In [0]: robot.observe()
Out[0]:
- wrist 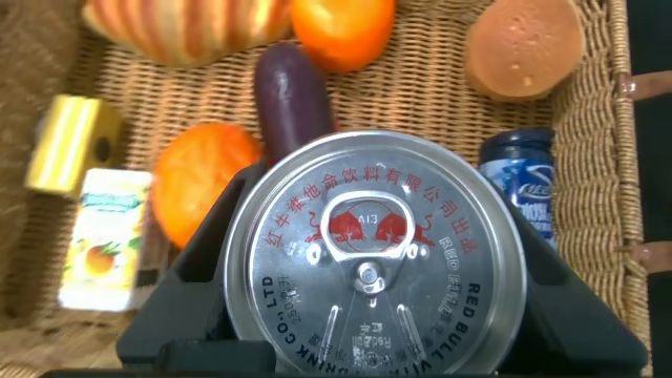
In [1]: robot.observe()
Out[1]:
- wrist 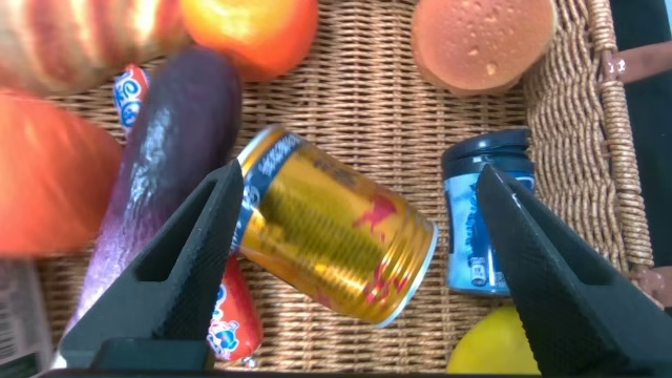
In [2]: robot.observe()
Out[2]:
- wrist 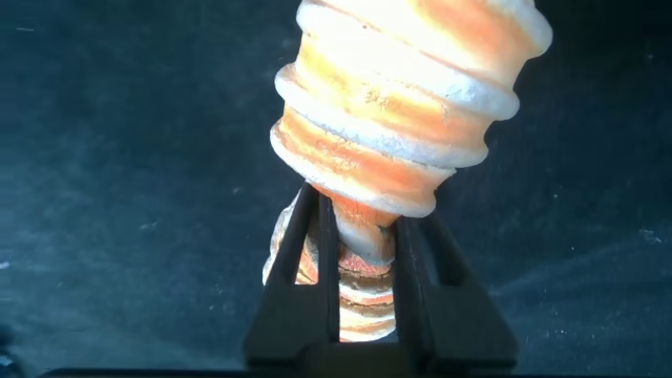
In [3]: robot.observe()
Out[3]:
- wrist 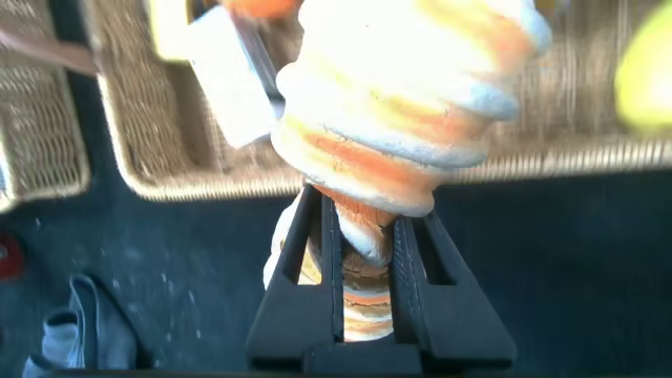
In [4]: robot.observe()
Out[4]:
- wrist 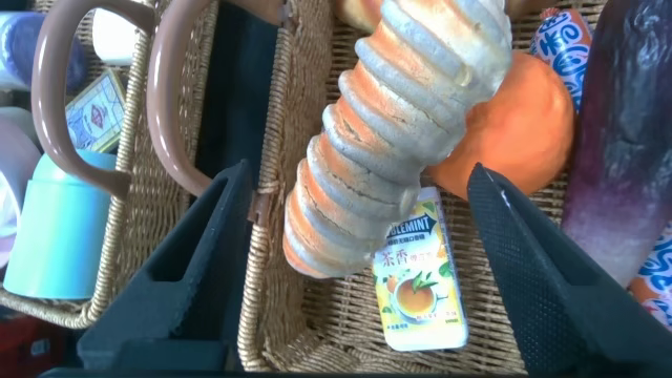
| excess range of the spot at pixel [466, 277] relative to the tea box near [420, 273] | 1.3 inches |
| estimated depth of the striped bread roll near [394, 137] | 5.0 inches |
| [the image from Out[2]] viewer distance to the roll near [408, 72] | 2.9 inches |
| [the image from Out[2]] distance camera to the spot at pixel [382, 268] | 4.1 inches |
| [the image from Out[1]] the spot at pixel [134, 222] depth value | 5.6 inches |
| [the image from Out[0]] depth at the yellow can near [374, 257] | 2.9 inches |
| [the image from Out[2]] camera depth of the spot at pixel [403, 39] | 2.8 inches |
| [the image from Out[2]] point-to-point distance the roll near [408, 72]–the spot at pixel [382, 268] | 2.3 inches |
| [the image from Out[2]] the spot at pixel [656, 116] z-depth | 4.3 inches |
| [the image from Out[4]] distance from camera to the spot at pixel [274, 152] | 7.1 inches |
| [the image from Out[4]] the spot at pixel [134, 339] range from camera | 2.5 inches |
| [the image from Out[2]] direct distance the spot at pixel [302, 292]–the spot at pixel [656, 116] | 4.9 inches |
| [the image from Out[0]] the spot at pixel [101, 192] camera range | 7.9 inches |
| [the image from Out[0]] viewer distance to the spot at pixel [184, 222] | 7.1 inches |
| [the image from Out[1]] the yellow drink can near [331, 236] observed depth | 5.6 inches |
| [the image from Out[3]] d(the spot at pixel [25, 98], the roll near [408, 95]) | 13.2 inches |
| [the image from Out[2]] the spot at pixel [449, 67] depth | 2.8 inches |
